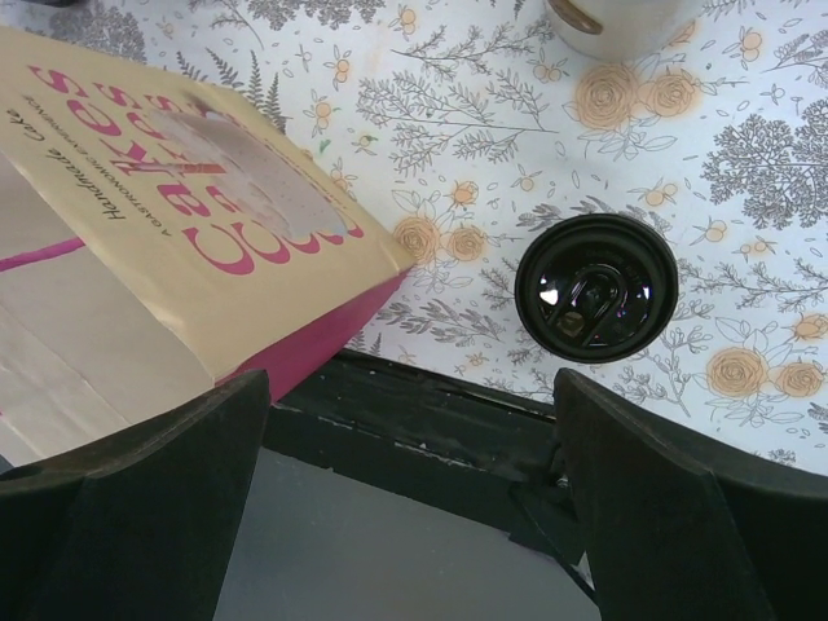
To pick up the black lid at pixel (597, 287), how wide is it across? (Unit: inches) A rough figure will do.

3 inches.

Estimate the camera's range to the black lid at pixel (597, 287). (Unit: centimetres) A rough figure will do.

28 centimetres.

